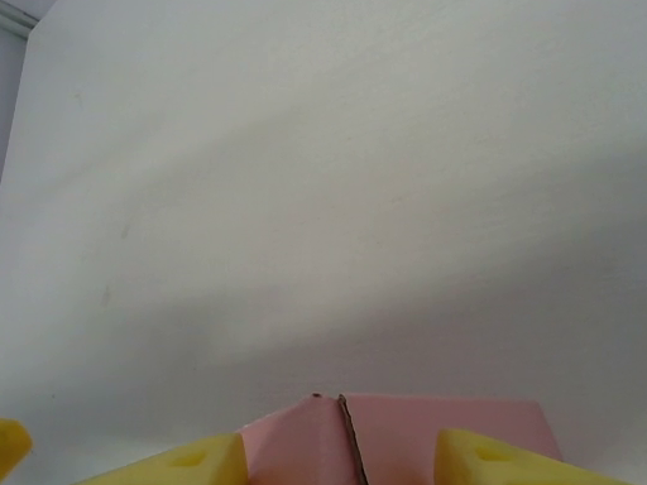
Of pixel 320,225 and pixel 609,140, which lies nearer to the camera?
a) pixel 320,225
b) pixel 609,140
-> b
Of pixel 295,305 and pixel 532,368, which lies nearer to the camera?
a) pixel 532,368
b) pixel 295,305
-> a
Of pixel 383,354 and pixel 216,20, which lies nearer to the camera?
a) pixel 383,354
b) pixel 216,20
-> a
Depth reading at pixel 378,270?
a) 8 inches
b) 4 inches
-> a
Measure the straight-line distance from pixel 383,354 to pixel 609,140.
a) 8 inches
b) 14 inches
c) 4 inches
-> c
